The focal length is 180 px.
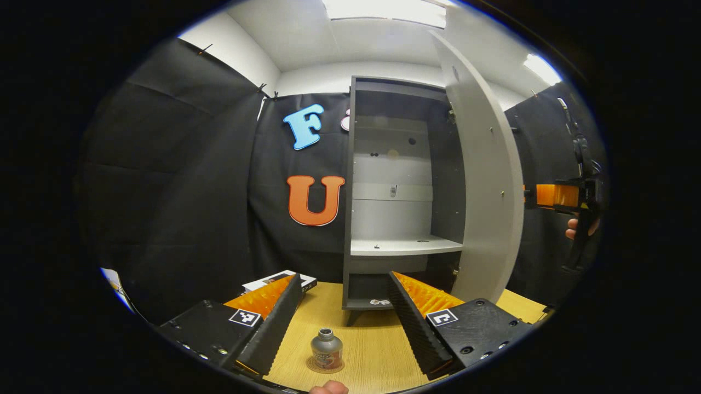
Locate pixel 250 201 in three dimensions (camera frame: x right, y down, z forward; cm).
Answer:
(-56.7, 2.2, 89.5)

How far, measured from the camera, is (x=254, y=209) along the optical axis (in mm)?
893

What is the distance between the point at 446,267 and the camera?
0.511 m

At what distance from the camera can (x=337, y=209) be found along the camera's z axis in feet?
2.928

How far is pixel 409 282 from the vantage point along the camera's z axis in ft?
0.391

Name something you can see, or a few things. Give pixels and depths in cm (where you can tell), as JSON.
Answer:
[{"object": "round coaster", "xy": [314, 368]}, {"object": "dark cabinet", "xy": [402, 247], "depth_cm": 47.6}, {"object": "small grey bottle", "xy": [326, 347]}, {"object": "wooden table", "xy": [372, 334]}]

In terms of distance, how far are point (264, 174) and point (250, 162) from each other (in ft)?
0.447

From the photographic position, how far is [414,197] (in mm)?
716

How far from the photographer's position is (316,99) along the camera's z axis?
3.565ft

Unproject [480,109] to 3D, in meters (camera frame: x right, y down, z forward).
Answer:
(0.373, -0.284, 0.326)

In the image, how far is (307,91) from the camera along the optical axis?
1593mm

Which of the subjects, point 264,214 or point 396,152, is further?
point 264,214

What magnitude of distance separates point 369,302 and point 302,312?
0.295 meters

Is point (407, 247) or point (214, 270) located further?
point (214, 270)

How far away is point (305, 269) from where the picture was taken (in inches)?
34.65

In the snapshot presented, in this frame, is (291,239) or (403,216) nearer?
(403,216)

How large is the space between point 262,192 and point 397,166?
2.425ft

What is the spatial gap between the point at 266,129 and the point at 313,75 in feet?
4.446
